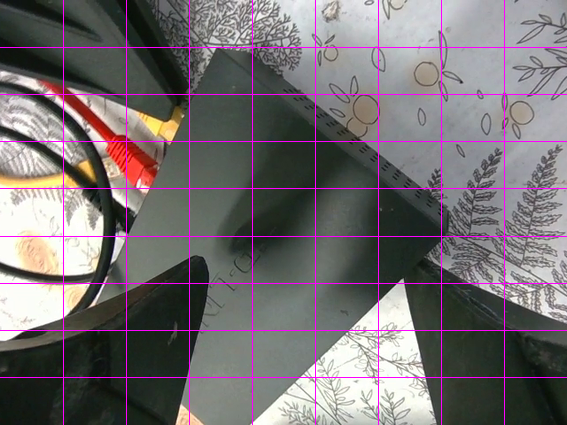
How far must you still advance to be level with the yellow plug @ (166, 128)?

Along the gripper's pointing direction, the yellow plug @ (166, 128) lies ahead of the fingertips by 2.0in.

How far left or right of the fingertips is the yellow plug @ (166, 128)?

I need to move sideways to line up with the yellow plug @ (166, 128), and the move is 2.3in to the left.

